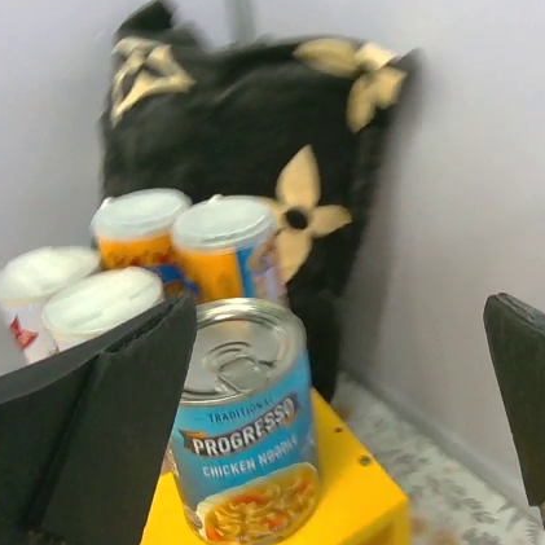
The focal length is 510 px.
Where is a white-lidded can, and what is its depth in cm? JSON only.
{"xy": [108, 299], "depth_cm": 29.1}
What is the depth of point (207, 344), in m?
0.267
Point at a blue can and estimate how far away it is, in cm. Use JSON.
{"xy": [242, 439], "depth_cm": 23.8}
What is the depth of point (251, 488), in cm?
25.2
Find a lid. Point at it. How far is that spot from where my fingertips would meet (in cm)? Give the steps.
Where the fingertips would meet: at (341, 305), depth ≈ 14.9 cm
Lid: at (145, 212), depth ≈ 34.4 cm
Forward = object depth − fingertip depth = 34.4 − 14.9 = 19.5 cm
Right of the fingertips ≈ -13.4 cm
Down from the fingertips ≈ -3.8 cm
Total distance = √(forward² + right² + down²) = √(19.5² + (-13.4)² + (-3.8)²) = 24.0 cm
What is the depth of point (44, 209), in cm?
70.3
